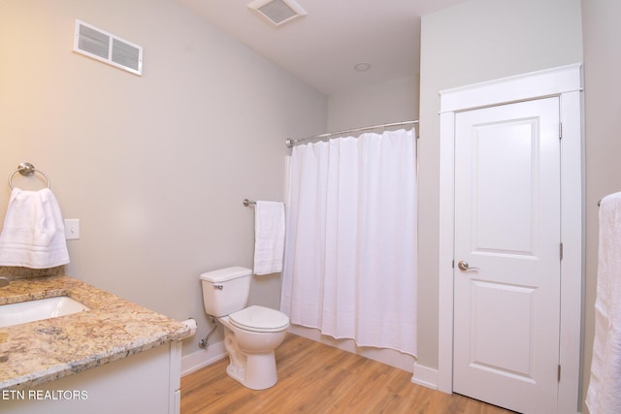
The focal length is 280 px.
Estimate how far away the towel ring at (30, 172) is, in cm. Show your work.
Endpoints: (8, 179), (50, 179)
Physical span: about 20.2 cm
Span in pixels = 50 - 8 = 42 px
Distance from the camera = focal length * physical span / span in pixels = 280 * 20.2 / 42 = 134.7 cm
